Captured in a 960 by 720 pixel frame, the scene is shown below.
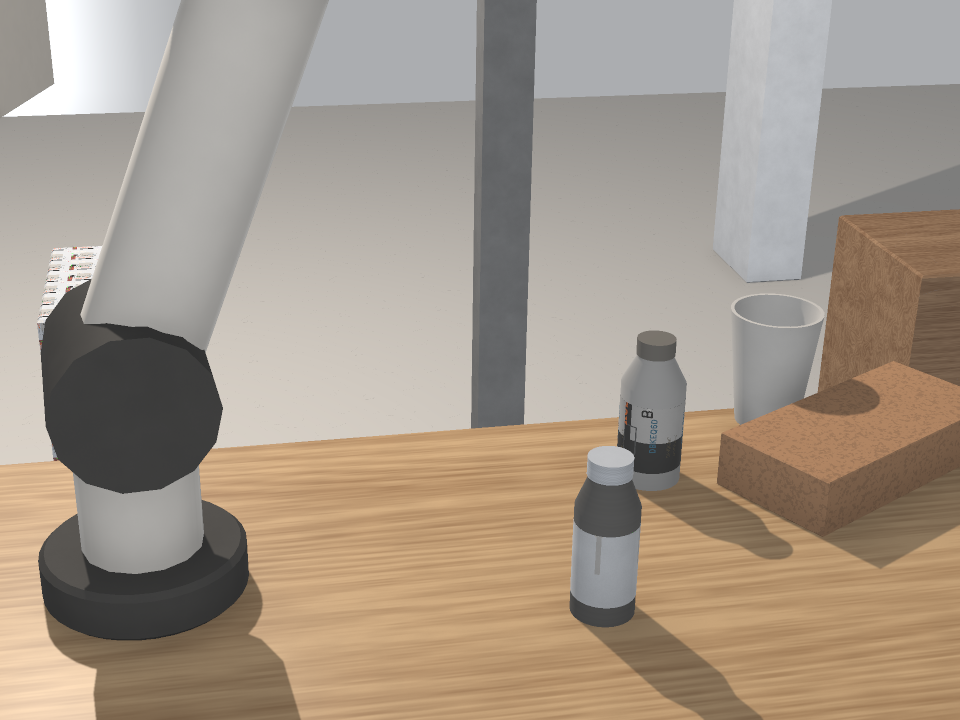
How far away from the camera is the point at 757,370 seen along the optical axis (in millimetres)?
1192

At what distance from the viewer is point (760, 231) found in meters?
3.676

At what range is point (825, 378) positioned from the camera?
269.1 cm

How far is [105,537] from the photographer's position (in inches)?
36.66

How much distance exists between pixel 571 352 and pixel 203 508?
232.6 cm

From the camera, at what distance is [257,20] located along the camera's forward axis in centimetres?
82.2

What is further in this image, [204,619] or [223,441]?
[223,441]

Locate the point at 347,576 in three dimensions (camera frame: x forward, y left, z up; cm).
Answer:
(100.5, 9.2, -15.1)

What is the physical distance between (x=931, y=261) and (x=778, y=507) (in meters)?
1.407

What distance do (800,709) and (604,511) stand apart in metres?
0.169

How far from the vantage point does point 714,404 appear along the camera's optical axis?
306.5 centimetres

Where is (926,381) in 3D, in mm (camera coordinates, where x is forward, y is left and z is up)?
(1207, -374, -18)

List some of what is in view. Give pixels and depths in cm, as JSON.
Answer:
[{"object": "cup", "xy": [772, 351], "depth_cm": 117.8}, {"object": "box", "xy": [846, 447], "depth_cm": 109.5}]

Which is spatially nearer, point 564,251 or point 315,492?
point 315,492

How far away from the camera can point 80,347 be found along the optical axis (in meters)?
0.864

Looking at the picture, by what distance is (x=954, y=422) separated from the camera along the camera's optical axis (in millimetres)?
1137

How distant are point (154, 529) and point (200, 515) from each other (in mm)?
45

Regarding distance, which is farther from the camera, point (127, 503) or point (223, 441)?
point (223, 441)
